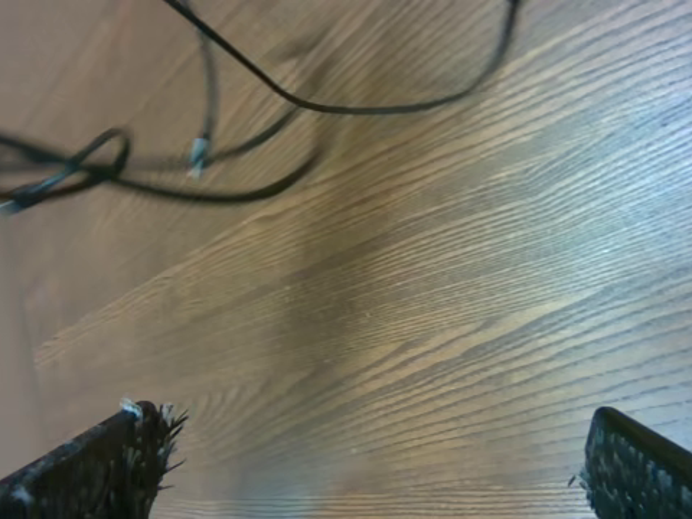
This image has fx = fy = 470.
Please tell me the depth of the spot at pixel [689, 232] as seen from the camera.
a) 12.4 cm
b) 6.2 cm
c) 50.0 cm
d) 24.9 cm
d
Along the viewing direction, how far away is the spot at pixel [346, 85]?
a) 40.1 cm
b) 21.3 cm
a
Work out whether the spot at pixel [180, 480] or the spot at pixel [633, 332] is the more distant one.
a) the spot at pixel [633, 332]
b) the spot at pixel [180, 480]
b
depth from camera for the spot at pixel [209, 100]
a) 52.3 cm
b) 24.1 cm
a
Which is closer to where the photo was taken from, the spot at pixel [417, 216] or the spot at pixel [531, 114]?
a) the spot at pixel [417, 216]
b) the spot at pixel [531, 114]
b
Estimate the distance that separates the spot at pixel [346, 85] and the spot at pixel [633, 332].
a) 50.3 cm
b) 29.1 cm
b
